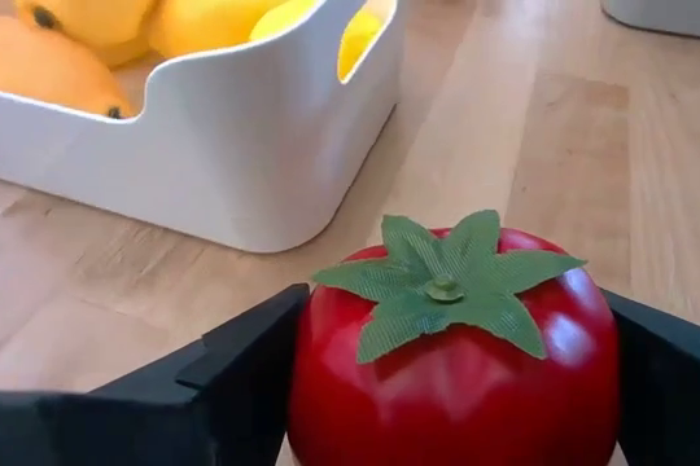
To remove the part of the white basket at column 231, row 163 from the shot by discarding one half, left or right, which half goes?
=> left
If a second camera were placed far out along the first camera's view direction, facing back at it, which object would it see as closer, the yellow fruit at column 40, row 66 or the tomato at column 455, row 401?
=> the yellow fruit
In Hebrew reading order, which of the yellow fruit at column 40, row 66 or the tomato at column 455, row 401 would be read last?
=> the yellow fruit
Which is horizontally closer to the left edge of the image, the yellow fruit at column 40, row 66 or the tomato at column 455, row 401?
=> the yellow fruit
